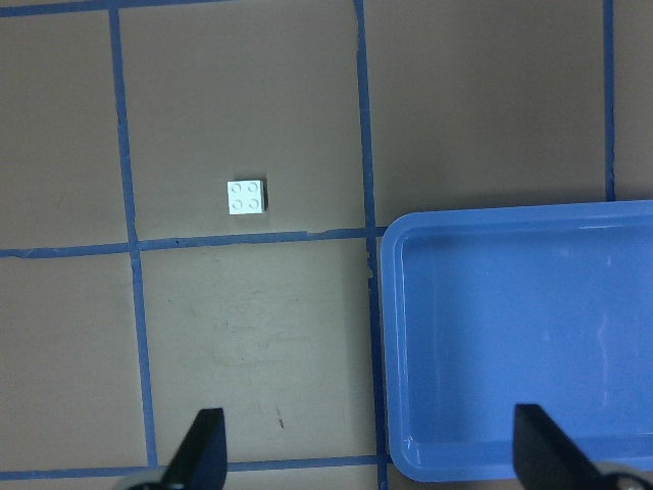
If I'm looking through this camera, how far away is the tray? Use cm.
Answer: Close to 48.2cm.
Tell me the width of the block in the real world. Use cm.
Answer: Looks like 3.9cm.
